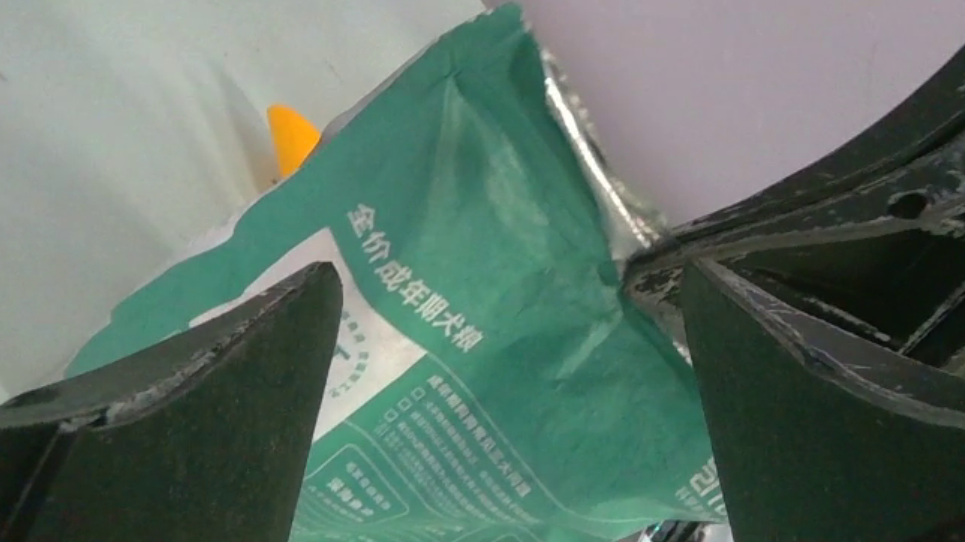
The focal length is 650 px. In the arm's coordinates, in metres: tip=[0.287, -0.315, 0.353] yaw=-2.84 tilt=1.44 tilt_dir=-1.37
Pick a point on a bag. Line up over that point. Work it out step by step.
Bag: at (513, 437)
Where the gripper would land: (375, 346)
Gap right in the image ≈ 0.046 m
Gap up in the image ≈ -0.023 m
Image right, in the arm's axes = (cos(yaw), sin(yaw)) = (cos(-2.84), sin(-2.84)) = (-0.955, -0.297)
Image up, in the arm's axes = (-sin(yaw), cos(yaw)) = (0.297, -0.955)
Move = gap right * image right + gap up * image up = 0.046 * (-0.955, -0.297) + (-0.023) * (0.297, -0.955) = (-0.051, 0.008) m
Goal = tip + move = (0.287, -0.315) + (-0.051, 0.008) = (0.236, -0.307) m
Distance to move = sqrt((-0.051)^2 + 0.008^2) = 0.052 m
Lined up before moving (within 0.02 m)? 0.052 >= 0.02, so no
